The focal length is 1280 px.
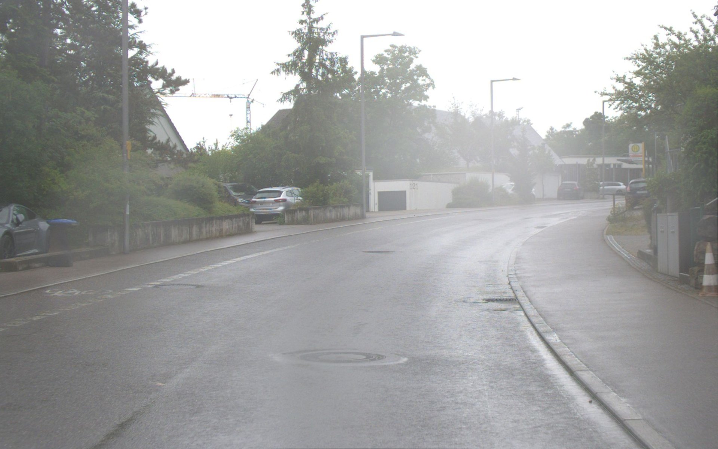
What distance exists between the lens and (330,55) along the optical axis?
59121 millimetres

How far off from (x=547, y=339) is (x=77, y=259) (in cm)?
1327

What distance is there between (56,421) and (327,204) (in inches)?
1684

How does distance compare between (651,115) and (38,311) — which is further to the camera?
(651,115)

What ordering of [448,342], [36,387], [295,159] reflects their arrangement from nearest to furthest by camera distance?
[36,387], [448,342], [295,159]

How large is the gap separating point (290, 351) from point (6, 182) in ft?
59.1

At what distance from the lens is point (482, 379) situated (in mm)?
11381

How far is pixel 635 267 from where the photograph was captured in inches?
981

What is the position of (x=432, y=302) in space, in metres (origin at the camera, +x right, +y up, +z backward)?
(1.13, -1.22, -19.10)

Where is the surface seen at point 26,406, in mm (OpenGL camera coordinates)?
(-2426, -1362, -9428)

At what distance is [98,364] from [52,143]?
18.6 metres

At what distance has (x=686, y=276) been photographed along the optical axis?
68.5 feet

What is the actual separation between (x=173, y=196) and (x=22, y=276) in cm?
1297

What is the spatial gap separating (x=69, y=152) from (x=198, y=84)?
7.18 m

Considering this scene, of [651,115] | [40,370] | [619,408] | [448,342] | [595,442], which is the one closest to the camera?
[595,442]

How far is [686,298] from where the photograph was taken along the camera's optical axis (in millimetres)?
18437

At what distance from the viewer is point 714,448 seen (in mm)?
7937

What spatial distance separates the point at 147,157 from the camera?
104 ft

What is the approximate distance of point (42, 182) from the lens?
2991 centimetres

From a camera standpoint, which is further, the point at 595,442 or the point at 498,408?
the point at 498,408

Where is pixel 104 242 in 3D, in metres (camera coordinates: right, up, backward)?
(-5.74, -0.50, -29.19)

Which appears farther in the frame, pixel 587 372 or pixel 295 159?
pixel 295 159

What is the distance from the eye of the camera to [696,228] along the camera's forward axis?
20.7 metres
